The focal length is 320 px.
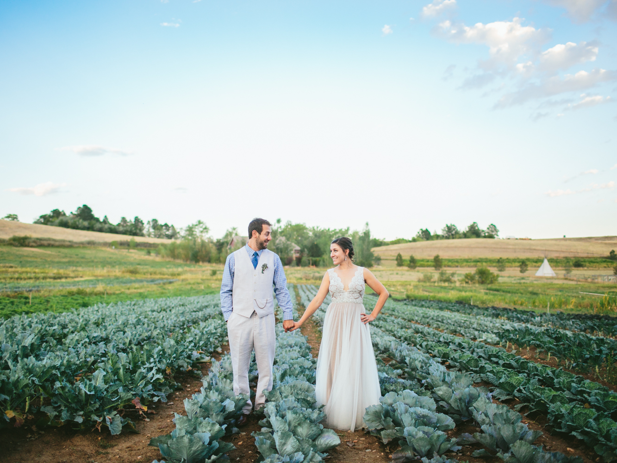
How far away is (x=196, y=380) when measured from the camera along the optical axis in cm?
582

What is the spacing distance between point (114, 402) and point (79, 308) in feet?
31.8

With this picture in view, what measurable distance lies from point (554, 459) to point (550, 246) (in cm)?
4838

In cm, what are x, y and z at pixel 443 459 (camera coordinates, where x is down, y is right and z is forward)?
(195, 115, 276)

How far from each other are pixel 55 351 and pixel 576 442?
679 cm

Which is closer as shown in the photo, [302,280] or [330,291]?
[330,291]

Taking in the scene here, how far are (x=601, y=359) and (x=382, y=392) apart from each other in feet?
14.3

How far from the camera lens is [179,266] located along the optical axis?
4676 centimetres

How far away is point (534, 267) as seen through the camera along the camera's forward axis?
123 feet

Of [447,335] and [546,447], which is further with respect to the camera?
[447,335]

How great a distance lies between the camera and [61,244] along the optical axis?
117 ft

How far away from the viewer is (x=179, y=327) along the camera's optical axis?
8921mm

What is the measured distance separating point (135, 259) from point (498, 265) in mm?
48206

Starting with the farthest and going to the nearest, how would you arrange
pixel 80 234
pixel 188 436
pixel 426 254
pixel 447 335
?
1. pixel 426 254
2. pixel 80 234
3. pixel 447 335
4. pixel 188 436

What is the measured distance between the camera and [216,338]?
789cm

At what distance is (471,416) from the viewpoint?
3.68 m

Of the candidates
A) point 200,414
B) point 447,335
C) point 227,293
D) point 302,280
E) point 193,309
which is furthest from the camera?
point 302,280

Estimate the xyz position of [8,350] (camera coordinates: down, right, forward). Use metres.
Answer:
(1.61, -4.05, 4.33)

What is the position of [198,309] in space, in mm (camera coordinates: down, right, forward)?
(2905, -4107, 11988)

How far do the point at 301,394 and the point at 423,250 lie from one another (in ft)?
209

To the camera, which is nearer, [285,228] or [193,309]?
[193,309]

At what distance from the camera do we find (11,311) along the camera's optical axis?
9.83 metres

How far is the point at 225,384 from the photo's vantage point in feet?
12.2
